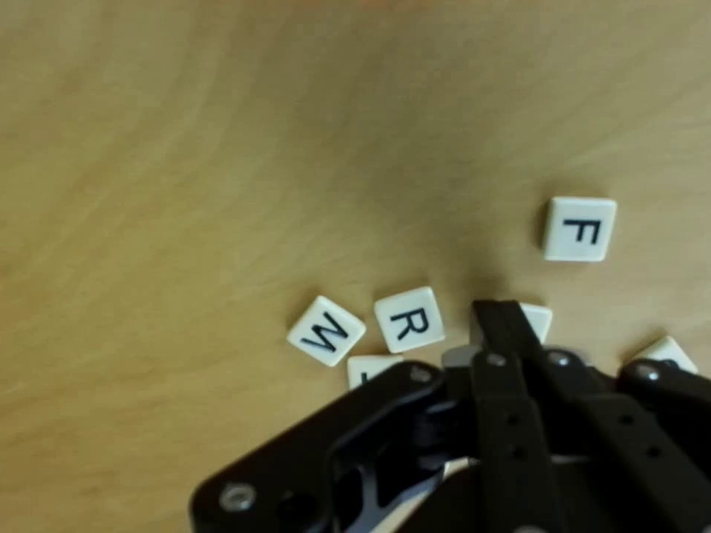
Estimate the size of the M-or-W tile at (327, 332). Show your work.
Real size: about 1.9 cm
Edges: (302, 315), (350, 349)
Size in the image = sqrt((350 - 302)^2 + (349 - 315)^2) = 59 px
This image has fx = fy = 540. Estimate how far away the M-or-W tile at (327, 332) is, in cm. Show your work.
Depth = focal length * real size / size in the image = 540 * 1.9 / 59 = 17.4 cm
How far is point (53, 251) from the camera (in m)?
0.16
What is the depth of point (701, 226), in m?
0.16
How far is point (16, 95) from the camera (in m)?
0.14
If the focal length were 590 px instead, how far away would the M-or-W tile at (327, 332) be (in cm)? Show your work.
Depth = focal length * real size / size in the image = 590 * 1.9 / 59 = 19.0 cm
